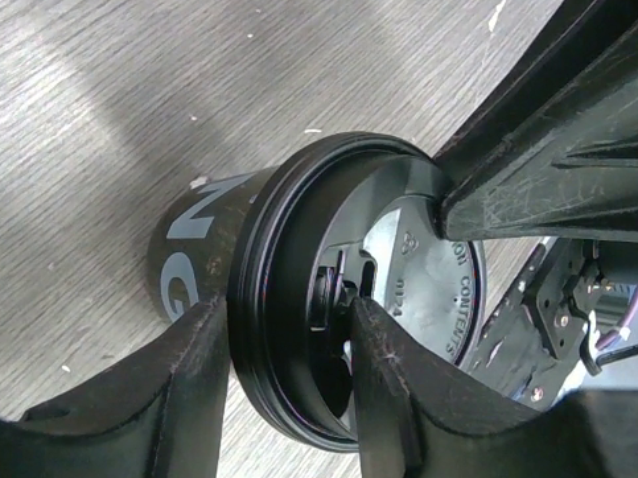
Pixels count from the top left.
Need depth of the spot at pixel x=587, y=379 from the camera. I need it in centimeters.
About 47 cm from the camera.
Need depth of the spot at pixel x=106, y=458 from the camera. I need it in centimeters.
It's about 5 cm away.
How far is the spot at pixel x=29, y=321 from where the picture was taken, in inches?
7 in.
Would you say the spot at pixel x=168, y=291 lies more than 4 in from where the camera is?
yep
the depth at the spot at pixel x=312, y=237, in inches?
I'd estimate 5 in.
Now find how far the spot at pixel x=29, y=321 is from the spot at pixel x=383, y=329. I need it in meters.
It comes to 0.13 m.
